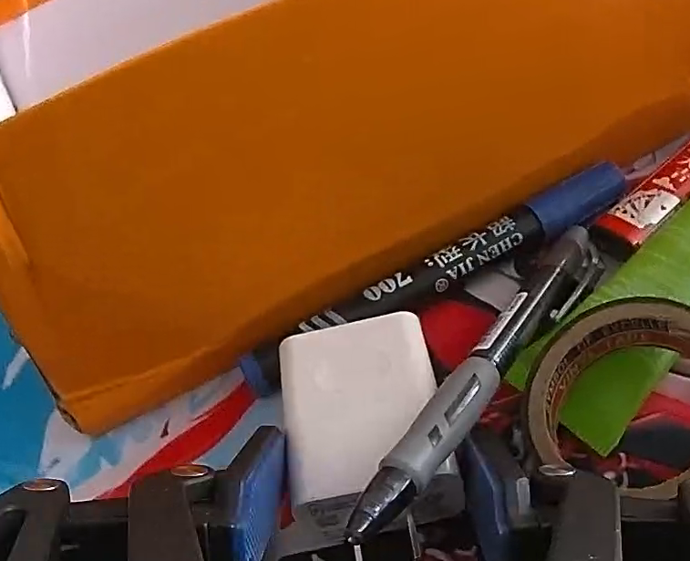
**Please tell me the depth of point [641, 58] as seen from the camera. Report lengths in metres.**
Approx. 0.21 metres

**Distance of point [8, 175] from the lens? Report lengths in metres.**
Approx. 0.15 metres

**What depth does the camera see point [297, 42] at? Report lengths in metres.**
Approx. 0.16 metres

**Determine whether point [317, 56] or point [136, 357] is closer to the camera.**
Point [317, 56]

**Depth estimate for point [541, 182], please. Report lengths in metres.**
Approx. 0.22 metres

